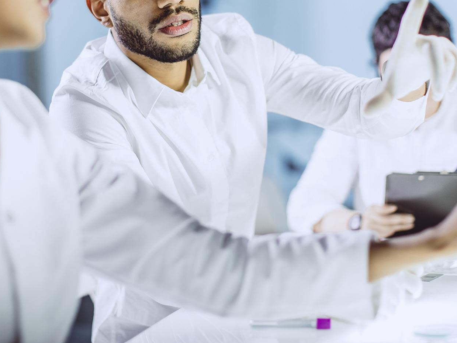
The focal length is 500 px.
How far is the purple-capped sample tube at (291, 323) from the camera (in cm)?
107.7
